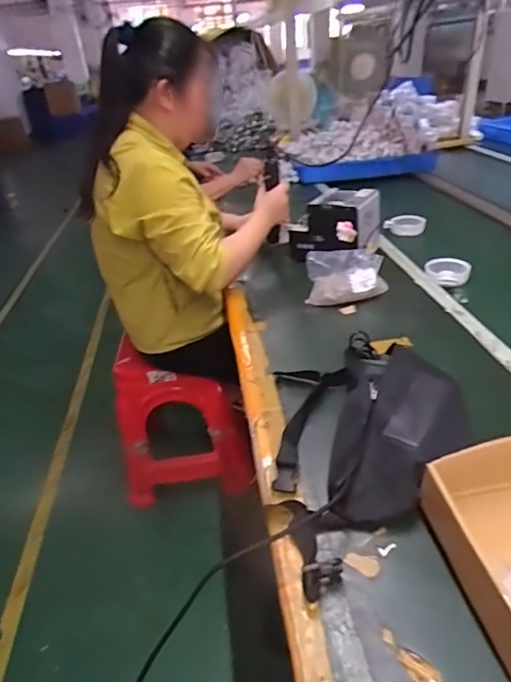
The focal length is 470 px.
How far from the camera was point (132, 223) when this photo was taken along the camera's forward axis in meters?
1.00

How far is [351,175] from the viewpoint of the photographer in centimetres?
170.0

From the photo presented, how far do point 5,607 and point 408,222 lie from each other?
56.70 inches

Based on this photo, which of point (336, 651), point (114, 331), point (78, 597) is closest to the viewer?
point (336, 651)

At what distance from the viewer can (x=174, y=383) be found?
1.27 meters

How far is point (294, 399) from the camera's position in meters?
0.71

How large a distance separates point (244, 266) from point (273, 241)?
0.15 meters

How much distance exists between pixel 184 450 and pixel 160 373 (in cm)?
25.0

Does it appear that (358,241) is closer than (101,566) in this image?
Yes

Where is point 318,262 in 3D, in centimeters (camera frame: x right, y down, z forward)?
(12.5, -15.7, 93.7)

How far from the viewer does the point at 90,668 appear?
45.22 inches

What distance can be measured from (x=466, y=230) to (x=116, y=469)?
137.2cm

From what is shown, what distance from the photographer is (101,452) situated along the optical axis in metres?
1.49

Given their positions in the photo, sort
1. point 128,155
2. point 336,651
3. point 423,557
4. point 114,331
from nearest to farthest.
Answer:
1. point 336,651
2. point 423,557
3. point 128,155
4. point 114,331

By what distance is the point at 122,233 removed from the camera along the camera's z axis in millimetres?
984

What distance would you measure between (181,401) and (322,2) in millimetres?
1223

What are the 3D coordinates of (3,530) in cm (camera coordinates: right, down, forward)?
(-72.7, 54.5, 134.8)

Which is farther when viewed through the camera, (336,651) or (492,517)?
(492,517)

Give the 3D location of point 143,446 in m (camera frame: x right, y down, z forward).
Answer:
(-0.311, 0.294, 1.298)

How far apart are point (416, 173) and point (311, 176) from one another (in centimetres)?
37.7

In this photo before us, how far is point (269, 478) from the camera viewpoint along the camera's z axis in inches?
22.60

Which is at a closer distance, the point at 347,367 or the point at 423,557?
the point at 423,557

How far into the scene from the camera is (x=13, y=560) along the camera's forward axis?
1286mm
